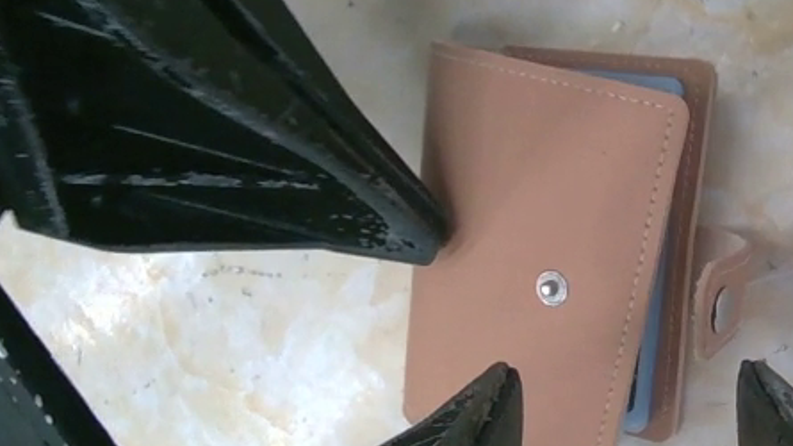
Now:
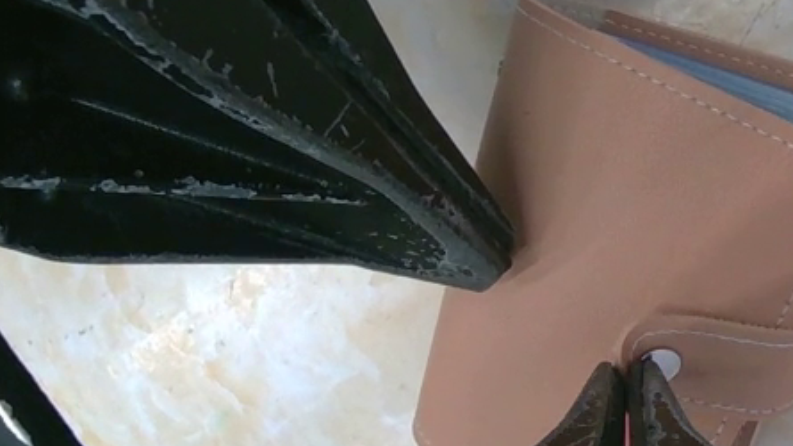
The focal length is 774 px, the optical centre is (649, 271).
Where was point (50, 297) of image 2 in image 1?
[122, 359]
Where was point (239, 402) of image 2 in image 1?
[274, 427]
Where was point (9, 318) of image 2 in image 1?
[89, 383]
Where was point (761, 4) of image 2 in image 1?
[637, 31]
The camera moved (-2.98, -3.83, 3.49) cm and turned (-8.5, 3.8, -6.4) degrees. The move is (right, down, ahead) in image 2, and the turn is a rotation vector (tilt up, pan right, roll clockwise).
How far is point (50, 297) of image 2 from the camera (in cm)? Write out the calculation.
Same point in image 1: (122, 359)
Lens distortion: too large to triangulate
Estimated depth ≈ 22.7 cm
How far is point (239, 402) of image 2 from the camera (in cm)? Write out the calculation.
Same point in image 1: (274, 427)
Lens distortion: small
Without the rotation = (274, 427) rotated by (8.5, -3.8, 6.4) degrees = (206, 268)
Shift in y = 268 - 402 = -134 px
Pixels from centre = 268 - 271 = -3 px
Depth = (focal length · move down - pixels from centre · move ahead) / shift = (774 · (-3.83) - (-3) · 3.49) / (-134) = (-2964.42 - (-10.47)) / (-134) = -2953.95 / (-134) = 22.0 cm
